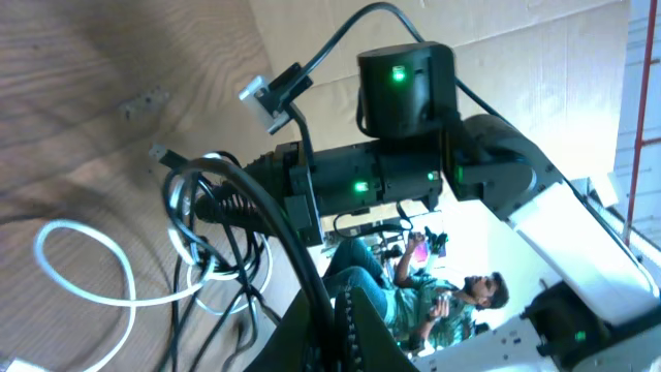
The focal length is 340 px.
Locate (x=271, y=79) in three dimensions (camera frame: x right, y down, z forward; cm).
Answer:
(-14.4, -25.1, 78.4)

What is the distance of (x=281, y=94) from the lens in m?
0.249

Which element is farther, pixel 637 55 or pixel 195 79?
pixel 637 55

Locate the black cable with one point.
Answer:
(278, 228)

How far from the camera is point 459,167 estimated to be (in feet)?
0.800

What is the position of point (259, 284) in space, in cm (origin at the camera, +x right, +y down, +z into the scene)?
(-10.8, 14.6, 49.7)

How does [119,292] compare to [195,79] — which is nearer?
[119,292]

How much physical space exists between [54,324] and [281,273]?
0.401 meters

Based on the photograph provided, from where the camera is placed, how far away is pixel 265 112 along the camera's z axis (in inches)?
10.01

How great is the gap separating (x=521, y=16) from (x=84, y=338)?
0.889 meters

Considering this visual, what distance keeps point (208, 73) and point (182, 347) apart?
0.361 metres

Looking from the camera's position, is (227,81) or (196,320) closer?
(196,320)

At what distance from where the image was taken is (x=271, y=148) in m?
0.683

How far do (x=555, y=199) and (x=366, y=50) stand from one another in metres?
0.607

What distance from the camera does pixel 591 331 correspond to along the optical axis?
0.334m

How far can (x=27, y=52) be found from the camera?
230mm

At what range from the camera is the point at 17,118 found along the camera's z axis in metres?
0.213

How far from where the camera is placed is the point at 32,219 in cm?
20.9
